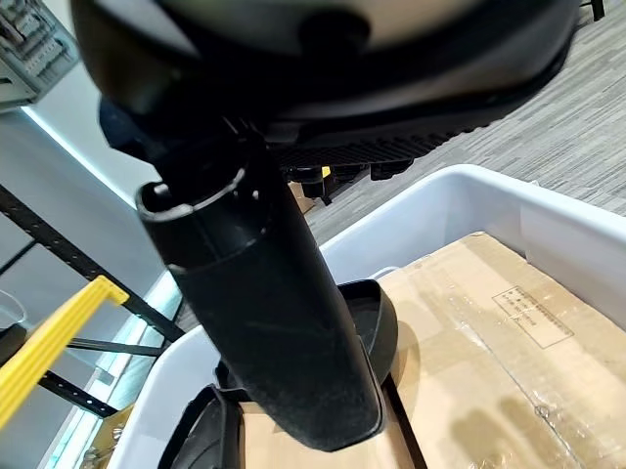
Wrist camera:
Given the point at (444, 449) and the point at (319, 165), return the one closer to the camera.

The point at (319, 165)

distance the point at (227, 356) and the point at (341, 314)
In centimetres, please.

~3.3 centimeters

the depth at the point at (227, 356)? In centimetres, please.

~7.6 centimeters

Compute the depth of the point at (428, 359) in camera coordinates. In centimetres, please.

~29.0 centimeters

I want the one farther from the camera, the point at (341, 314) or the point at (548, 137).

The point at (548, 137)

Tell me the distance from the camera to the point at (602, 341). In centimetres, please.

~22.3 centimeters

